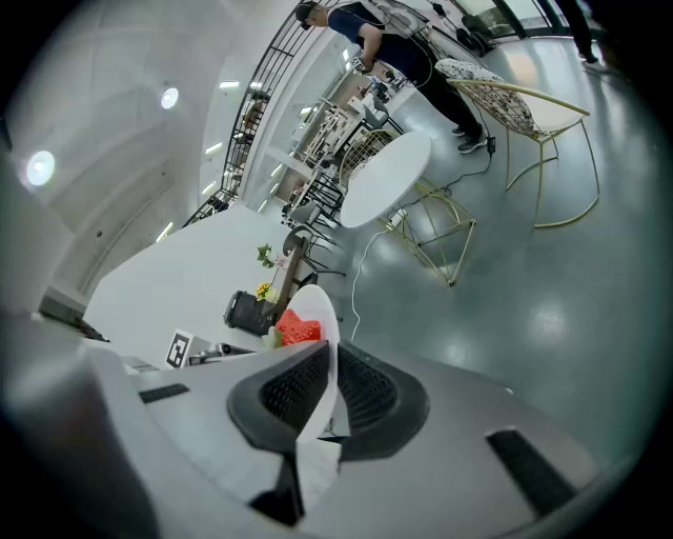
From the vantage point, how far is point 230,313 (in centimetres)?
199.5

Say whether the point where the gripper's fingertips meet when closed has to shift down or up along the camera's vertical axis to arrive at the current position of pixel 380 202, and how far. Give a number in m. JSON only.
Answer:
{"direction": "up", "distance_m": 0.257}

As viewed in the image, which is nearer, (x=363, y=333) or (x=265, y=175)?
(x=363, y=333)

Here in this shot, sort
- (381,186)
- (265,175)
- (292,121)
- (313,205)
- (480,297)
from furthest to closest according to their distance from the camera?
(265,175) → (292,121) → (313,205) → (480,297) → (381,186)

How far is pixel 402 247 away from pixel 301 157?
195.76 inches

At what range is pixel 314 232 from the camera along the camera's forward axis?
2812mm

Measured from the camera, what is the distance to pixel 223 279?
8.253 feet

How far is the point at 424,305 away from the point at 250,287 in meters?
2.782

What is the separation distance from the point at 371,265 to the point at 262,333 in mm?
1821

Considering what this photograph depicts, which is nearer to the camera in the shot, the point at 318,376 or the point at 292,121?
the point at 318,376

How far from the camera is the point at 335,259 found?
7.267ft

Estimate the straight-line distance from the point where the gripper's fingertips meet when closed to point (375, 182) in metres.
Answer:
0.631

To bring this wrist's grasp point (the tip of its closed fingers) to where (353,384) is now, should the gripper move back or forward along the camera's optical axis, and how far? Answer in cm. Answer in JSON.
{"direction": "back", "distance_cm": 2.2}

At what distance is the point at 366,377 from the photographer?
0.248ft

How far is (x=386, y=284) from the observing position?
1218mm

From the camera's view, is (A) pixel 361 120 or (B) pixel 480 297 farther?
(A) pixel 361 120

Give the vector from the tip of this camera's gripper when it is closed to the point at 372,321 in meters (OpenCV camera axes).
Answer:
(0.294, 0.373, 1.063)

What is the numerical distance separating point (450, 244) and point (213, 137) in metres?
6.678

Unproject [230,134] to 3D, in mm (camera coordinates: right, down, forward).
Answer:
(-3399, -4292, 3710)

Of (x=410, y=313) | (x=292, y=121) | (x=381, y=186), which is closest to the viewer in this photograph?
(x=381, y=186)

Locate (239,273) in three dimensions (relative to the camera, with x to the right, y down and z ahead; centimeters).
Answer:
(-182.0, 13.1, 274.3)

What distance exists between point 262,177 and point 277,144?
130.6 centimetres

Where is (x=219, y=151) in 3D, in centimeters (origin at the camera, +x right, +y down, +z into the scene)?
(-398.0, -394.9, 400.7)

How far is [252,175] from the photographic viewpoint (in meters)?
4.714

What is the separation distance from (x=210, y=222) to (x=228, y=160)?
3303mm

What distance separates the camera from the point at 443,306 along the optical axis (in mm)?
768

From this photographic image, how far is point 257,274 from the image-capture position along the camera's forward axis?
2923 mm
